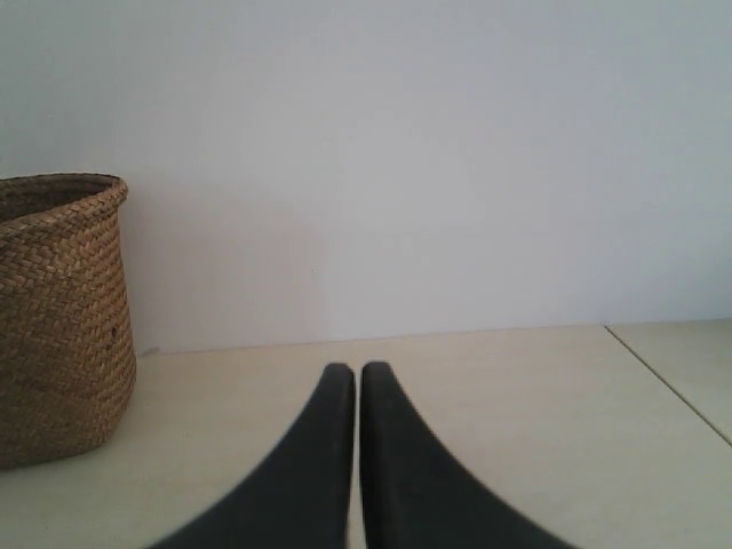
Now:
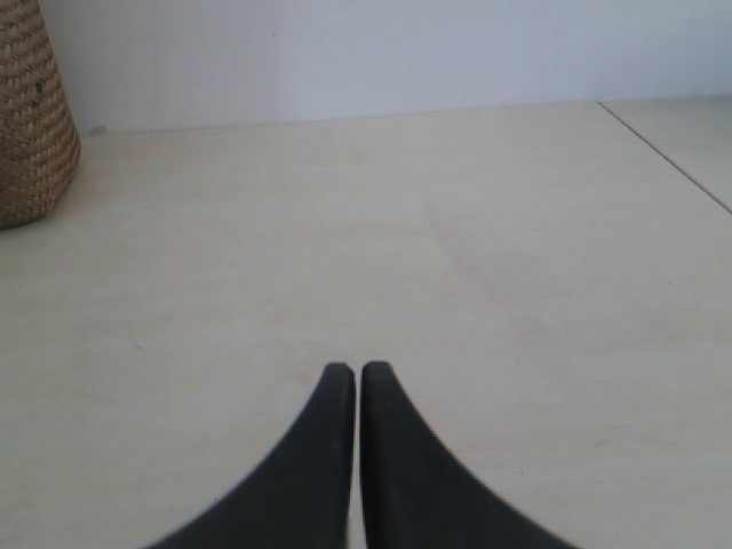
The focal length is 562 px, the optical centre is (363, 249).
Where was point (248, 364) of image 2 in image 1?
out of view
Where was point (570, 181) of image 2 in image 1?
[582, 411]
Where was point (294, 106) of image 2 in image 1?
[327, 328]
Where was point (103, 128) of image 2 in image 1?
[156, 349]
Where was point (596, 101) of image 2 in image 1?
[601, 322]
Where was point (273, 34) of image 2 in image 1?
[312, 272]
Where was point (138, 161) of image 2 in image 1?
[186, 384]
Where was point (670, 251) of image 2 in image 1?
[682, 493]
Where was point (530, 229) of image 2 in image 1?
[548, 465]
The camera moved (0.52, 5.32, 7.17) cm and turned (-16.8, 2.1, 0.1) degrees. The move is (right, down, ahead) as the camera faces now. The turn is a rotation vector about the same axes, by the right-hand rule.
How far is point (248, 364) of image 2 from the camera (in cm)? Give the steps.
Match in image 1: out of view, so can't triangulate
Estimated depth ≈ 35.6 cm
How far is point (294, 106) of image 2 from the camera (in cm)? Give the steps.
Match in image 1: (327, 328)
Lens distortion: small
Corrected for the turn = (327, 328) rotated by (16.8, -2.1, -0.1) degrees = (306, 162)
Parallax in y = 162 - 106 = 56 px
Pixels from centre = 162 - 249 = -87 px
Depth = (focal length · move down - pixels from centre · move ahead) / parallax = (562 · 5.32 - (-87) · 7.17) / 56 = (2989.84 - (-623.79)) / 56 = 3613.63 / 56 = 64.5 cm
